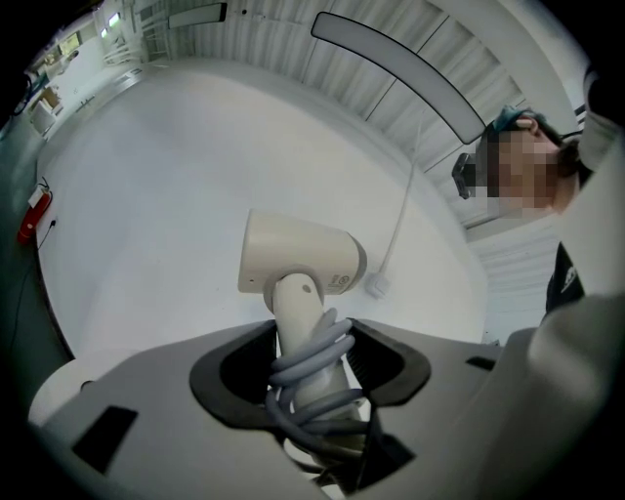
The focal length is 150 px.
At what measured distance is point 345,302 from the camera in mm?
575

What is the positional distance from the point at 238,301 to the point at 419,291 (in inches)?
35.89

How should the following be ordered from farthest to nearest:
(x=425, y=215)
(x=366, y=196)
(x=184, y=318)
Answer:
(x=425, y=215), (x=366, y=196), (x=184, y=318)

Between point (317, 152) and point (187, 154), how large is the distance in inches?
27.29

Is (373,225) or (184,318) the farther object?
(373,225)

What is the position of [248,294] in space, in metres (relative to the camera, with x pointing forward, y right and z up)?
(0.472, -0.220, -0.154)

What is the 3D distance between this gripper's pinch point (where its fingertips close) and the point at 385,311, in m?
0.66

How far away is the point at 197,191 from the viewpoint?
1.636ft

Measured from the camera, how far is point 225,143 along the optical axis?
59.4 centimetres

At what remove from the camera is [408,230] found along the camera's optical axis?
32.26 inches

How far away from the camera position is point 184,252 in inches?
17.04

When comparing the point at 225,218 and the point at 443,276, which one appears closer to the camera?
the point at 225,218

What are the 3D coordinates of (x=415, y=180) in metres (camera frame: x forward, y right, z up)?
(1.047, 0.881, 0.598)

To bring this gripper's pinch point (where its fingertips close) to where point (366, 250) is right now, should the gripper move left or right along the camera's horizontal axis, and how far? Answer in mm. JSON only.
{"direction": "right", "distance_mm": 247}

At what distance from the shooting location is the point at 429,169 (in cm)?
112.7

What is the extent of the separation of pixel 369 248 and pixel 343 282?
601 millimetres

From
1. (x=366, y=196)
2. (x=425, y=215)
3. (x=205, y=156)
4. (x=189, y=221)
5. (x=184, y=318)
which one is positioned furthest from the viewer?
(x=425, y=215)

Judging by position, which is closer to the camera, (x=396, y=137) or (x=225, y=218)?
(x=225, y=218)

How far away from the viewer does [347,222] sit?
2.233ft

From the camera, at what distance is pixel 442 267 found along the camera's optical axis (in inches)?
34.29

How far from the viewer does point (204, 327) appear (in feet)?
1.29

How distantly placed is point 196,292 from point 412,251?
106.6cm

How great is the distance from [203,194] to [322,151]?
0.67 m

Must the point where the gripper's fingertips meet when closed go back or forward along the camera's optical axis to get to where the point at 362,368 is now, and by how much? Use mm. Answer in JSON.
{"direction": "back", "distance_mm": 28}

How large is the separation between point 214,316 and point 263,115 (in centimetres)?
113.0

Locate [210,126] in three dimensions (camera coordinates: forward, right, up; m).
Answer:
(0.594, -0.584, 0.707)

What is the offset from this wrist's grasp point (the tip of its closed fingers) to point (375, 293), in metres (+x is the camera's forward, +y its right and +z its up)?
(0.479, 0.260, -0.134)
